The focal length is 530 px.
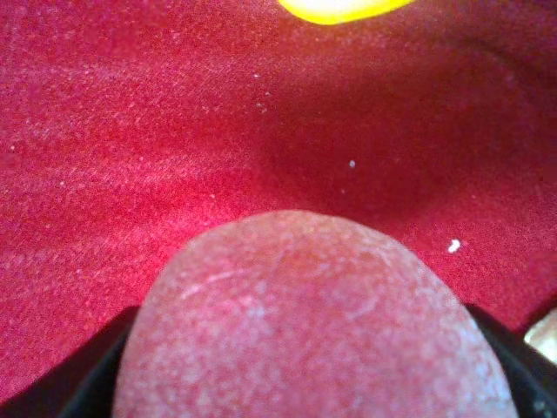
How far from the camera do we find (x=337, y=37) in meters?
0.177

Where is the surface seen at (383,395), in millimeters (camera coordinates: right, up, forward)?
(13, -24, 69)

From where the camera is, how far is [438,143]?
0.637ft

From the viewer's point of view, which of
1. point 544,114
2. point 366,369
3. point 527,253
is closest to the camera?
point 366,369

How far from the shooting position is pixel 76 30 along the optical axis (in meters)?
0.170

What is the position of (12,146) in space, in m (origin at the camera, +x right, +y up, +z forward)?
(-0.093, 0.022, 0.182)

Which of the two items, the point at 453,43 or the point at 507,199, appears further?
the point at 507,199

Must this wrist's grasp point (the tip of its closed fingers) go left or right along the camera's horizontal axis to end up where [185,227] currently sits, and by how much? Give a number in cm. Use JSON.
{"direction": "left", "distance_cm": 4.0}

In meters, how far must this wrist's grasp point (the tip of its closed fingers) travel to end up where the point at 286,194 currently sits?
0.082

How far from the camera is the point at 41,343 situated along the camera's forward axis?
103 millimetres

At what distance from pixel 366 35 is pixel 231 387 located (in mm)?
141

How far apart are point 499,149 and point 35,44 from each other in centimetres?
16.5

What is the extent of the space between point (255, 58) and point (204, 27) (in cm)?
1.9

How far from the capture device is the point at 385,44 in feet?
0.589

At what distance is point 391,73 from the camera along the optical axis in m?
0.184

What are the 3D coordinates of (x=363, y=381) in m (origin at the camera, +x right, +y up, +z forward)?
(0.010, -0.022, 0.069)

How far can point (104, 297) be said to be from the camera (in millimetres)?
207

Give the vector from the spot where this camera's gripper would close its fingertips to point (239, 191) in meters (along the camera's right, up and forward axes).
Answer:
(-0.019, 0.038, 0.071)

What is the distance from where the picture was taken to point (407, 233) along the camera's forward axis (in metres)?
0.207

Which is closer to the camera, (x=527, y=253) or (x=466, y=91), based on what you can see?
(x=466, y=91)

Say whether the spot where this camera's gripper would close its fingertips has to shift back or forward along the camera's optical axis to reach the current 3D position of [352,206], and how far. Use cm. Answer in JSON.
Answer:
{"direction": "forward", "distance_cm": 7.7}

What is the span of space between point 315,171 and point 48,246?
0.102m

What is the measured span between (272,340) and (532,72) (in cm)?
16.0

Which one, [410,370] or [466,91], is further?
[466,91]

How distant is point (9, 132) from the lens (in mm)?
181

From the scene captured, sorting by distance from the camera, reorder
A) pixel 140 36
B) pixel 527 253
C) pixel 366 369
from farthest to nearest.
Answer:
pixel 527 253, pixel 140 36, pixel 366 369
